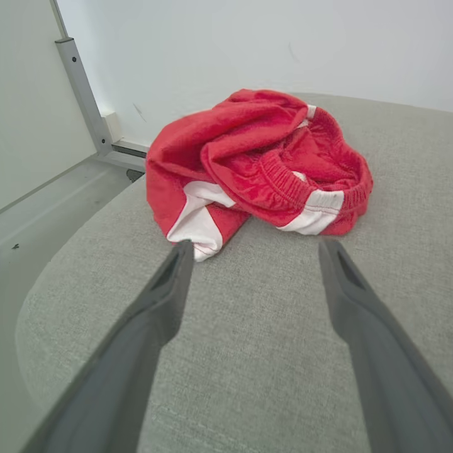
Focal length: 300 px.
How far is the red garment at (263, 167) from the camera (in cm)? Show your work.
True span ≈ 17.9 cm
Edge pixels: (147, 189), (354, 150)
Span in the image = sqrt((354 - 147)^2 + (189 - 150)^2) = 211 px
Depth = focal length * true span / span in the image = 300 * 17.9 / 211 = 25.5 cm
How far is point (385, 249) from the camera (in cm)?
22.3
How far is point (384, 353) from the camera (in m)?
0.066
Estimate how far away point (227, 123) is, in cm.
24.9
